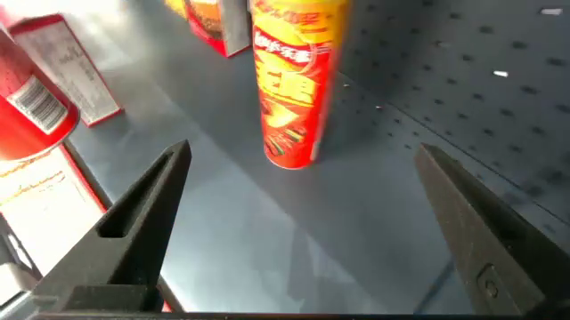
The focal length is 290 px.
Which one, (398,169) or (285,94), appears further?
(398,169)

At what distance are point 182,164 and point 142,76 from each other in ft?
1.338

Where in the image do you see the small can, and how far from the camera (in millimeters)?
(292, 80), 237 millimeters

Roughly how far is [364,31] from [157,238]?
0.295 metres

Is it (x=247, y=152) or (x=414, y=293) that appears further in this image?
(x=247, y=152)

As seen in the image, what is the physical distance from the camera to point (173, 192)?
0.104m

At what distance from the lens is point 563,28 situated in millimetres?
196

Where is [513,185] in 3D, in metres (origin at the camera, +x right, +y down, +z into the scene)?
(0.235, 0.026, 0.294)

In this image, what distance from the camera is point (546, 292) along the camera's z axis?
0.204 ft

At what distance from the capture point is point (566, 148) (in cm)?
23.9

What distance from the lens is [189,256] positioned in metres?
0.304

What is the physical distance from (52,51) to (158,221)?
308mm

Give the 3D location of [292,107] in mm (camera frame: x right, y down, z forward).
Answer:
(9, -47, 263)

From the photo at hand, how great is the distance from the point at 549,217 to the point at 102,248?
1.249ft

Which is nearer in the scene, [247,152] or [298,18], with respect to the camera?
[298,18]

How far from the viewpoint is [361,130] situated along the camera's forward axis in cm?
39.9

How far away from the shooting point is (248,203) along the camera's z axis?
1.114 feet

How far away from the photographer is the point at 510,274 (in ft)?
0.231
